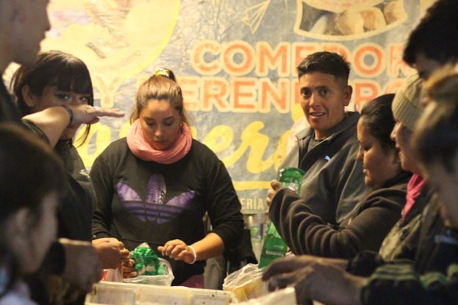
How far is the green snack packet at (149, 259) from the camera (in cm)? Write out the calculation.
Endpoints: (132, 250), (164, 273)
Real size ≈ 17.6 cm
Size in the image = √((164 − 132)² + (273 − 250)²) = 39 px
Focal length ≈ 740 px
Distance = focal length × real size ÷ size in the image = 740 × 17.6 ÷ 39 = 333.9 cm
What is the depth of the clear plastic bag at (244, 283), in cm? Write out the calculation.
Endpoints: (222, 285), (266, 285)
Real size ≈ 17.3 cm
Size in the image = 266 − 222 = 44 px
Distance = focal length × real size ÷ size in the image = 740 × 17.3 ÷ 44 = 291.0 cm
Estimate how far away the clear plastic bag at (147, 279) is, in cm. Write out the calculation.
Endpoints: (122, 279), (171, 283)
Real size ≈ 21.5 cm
Size in the image = √((171 − 122)² + (283 − 279)²) = 49 px
Distance = focal length × real size ÷ size in the image = 740 × 21.5 ÷ 49 = 324.7 cm
